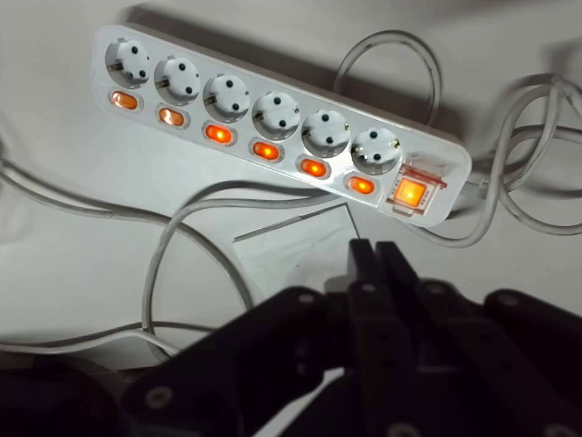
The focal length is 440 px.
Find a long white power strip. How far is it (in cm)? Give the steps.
Location: (364, 153)
Edges: (92, 53), (460, 190)
Size in pixels = √((460 - 92)² + (190 - 53)²) = 393 px
Real size ≈ 31.4 cm
Depth = focal length · real size / size in pixels = 440 · 31.4 / 393 = 35.2 cm
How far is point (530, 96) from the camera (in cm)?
34.8
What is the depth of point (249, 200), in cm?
43.1
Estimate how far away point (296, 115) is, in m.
0.368
